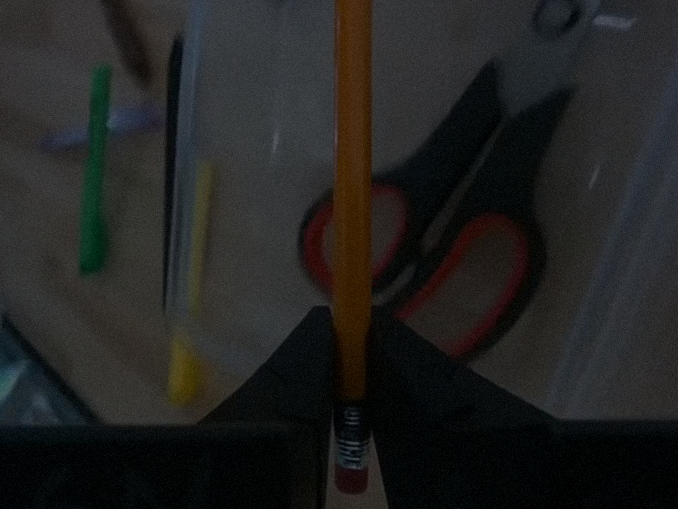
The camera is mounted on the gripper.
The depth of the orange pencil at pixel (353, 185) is 88 millimetres.
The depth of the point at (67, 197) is 299 millimetres.
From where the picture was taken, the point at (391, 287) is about 147 millimetres away.
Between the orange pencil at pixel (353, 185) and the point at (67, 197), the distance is 283 millimetres.
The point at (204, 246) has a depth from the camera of 224 millimetres.
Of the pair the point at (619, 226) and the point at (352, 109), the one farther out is the point at (619, 226).
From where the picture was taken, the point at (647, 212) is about 123 millimetres away.
